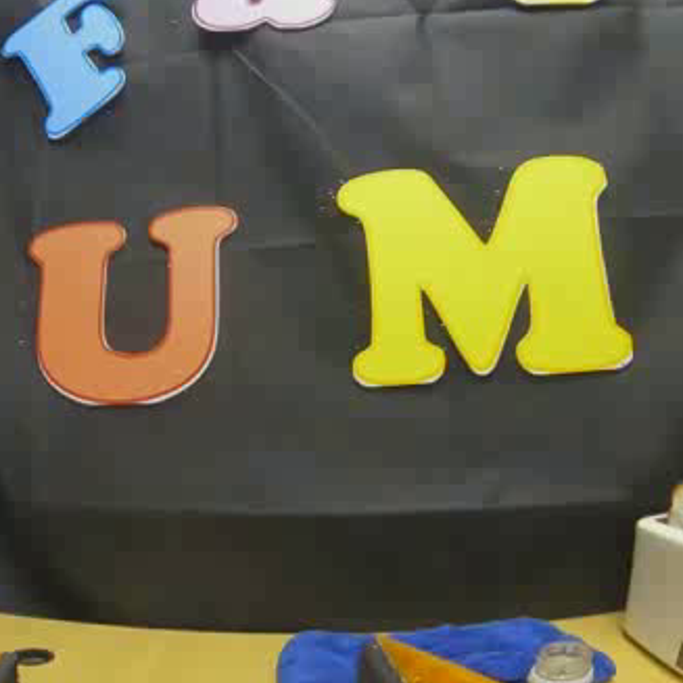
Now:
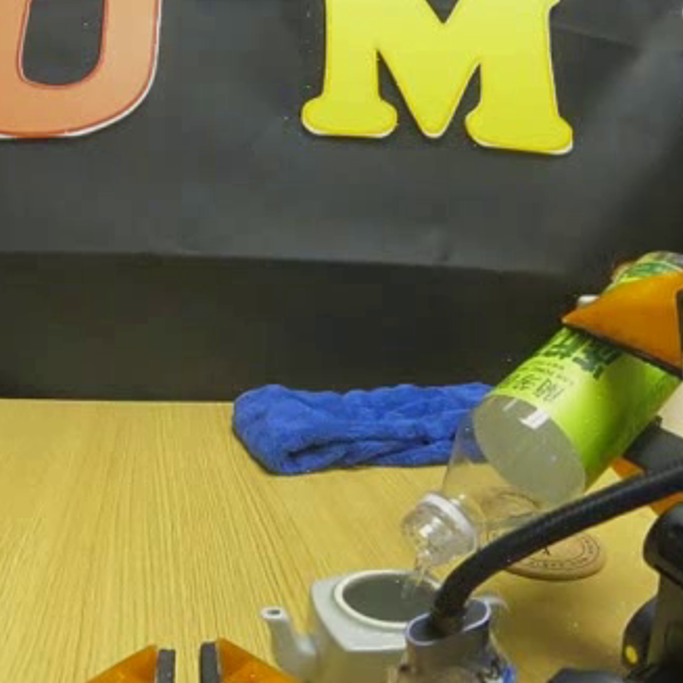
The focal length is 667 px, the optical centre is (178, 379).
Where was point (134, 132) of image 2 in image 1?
[205, 396]
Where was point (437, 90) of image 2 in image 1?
[484, 323]
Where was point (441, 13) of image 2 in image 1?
[483, 232]
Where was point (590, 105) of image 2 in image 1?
[650, 301]
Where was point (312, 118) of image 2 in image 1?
[363, 370]
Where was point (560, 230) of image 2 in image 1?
[622, 449]
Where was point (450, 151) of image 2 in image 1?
[502, 385]
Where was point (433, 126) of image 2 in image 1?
[482, 362]
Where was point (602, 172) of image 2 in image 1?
[668, 374]
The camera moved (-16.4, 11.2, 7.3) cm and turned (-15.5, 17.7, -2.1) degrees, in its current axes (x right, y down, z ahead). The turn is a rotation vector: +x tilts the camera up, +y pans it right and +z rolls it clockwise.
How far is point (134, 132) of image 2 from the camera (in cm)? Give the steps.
Same point in image 1: (205, 396)
Lens distortion: too large to triangulate
Depth ~ 68.8 cm
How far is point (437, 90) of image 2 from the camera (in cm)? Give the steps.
Same point in image 1: (484, 323)
Lens distortion: too large to triangulate
Depth ~ 65.8 cm
